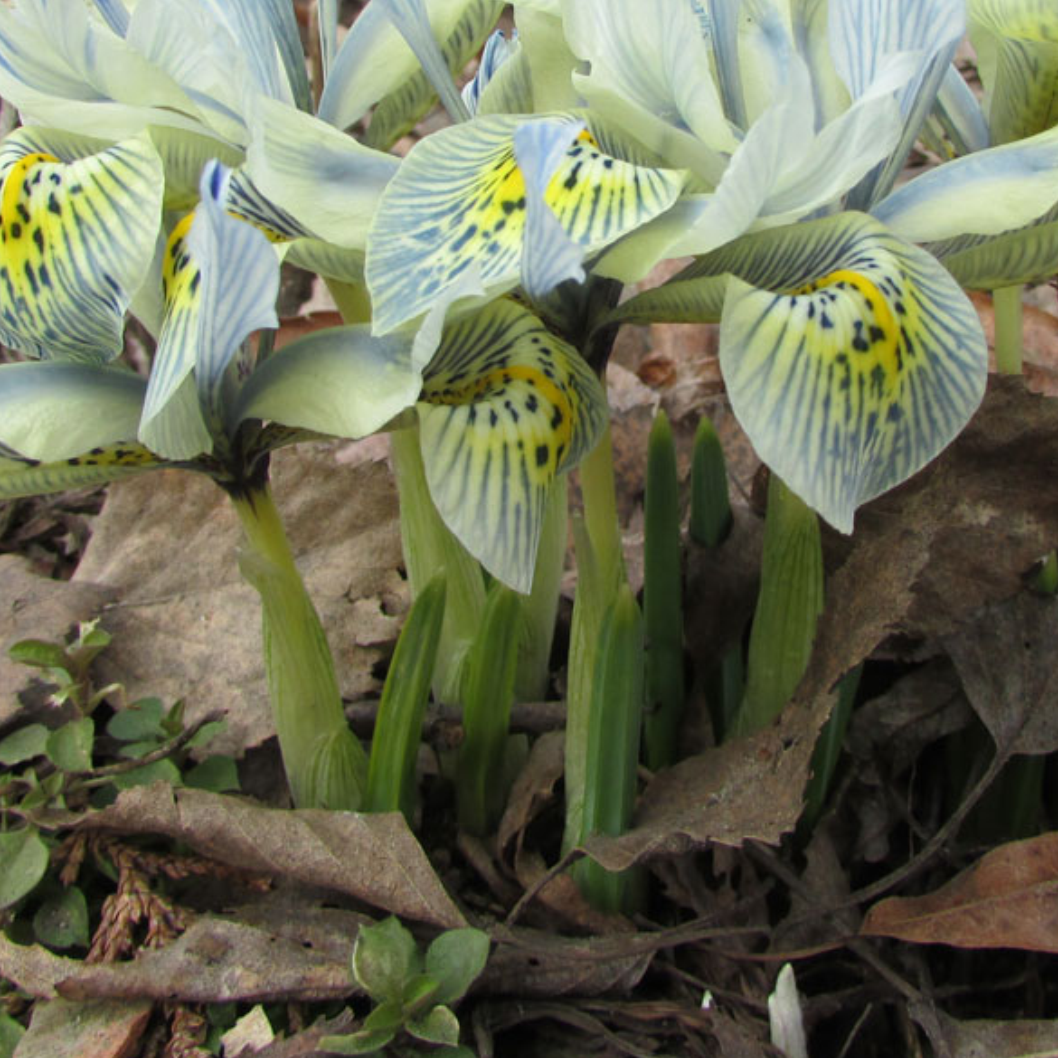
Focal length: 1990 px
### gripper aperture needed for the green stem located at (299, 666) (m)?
0.006 m

